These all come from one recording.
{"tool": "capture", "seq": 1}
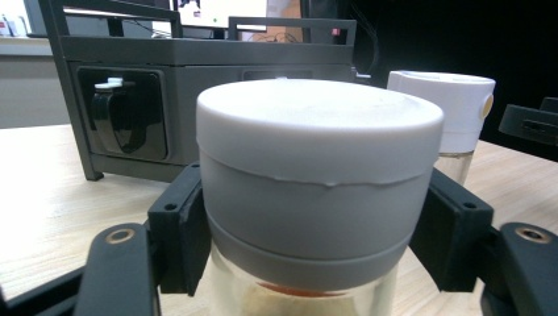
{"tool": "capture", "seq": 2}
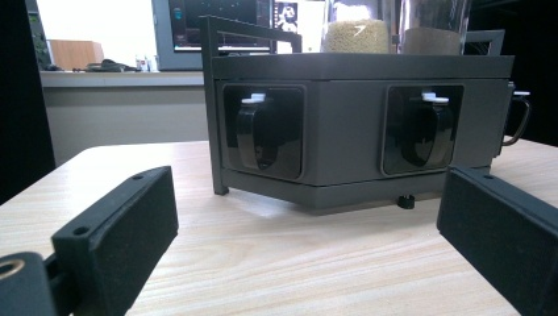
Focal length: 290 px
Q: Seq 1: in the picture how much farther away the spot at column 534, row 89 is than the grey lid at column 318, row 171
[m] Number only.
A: 1.009
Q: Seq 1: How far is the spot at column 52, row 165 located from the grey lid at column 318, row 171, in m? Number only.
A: 0.355
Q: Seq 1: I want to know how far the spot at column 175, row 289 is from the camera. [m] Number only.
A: 0.075
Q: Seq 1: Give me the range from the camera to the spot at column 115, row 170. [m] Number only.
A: 0.266
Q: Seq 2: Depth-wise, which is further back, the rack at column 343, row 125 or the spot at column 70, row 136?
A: spot at column 70, row 136
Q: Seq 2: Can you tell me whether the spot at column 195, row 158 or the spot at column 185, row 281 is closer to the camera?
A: spot at column 185, row 281
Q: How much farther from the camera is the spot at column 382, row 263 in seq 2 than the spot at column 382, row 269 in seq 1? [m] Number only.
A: 0.090
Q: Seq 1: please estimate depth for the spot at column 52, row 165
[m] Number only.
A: 0.304
